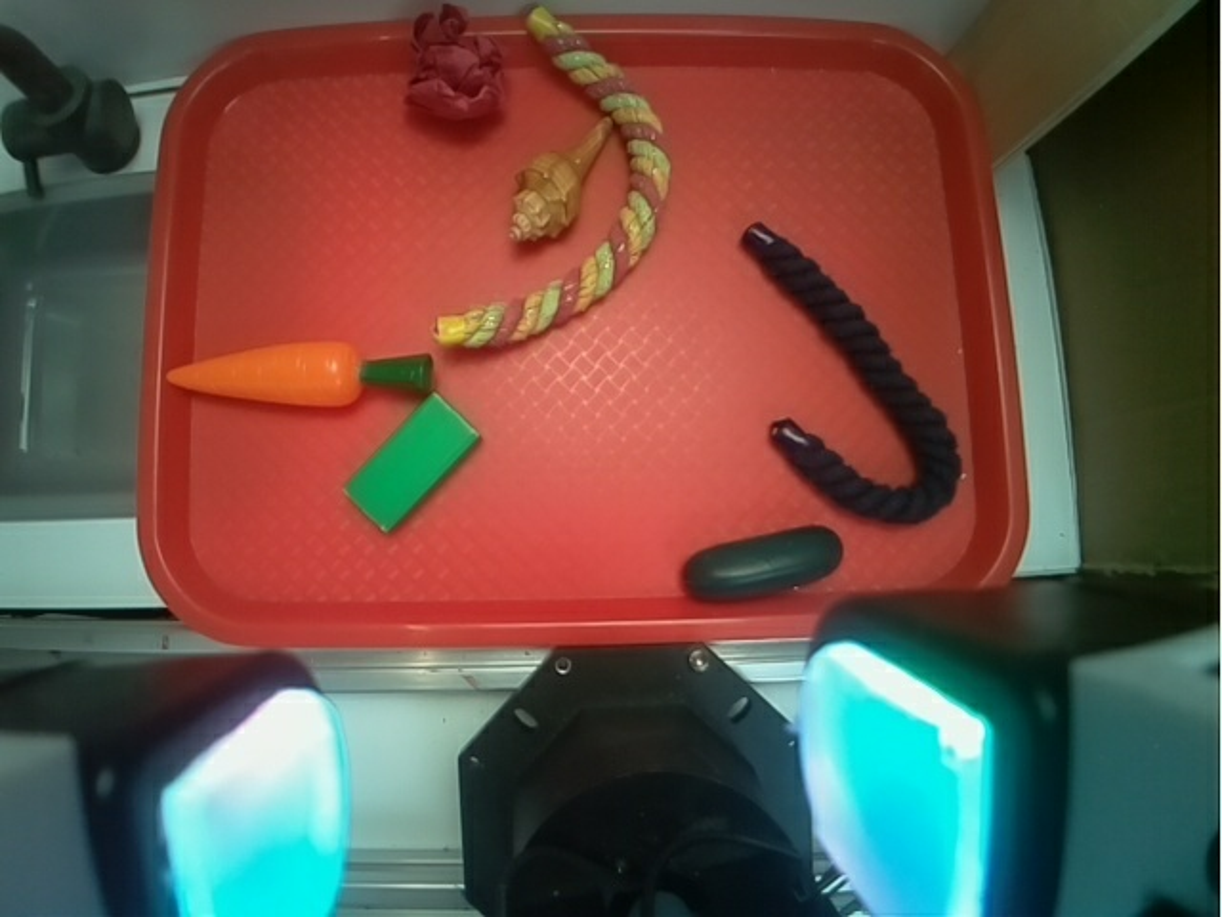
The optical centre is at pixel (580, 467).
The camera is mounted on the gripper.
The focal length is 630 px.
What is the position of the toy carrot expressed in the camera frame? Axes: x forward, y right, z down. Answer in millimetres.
(274, -116, -41)
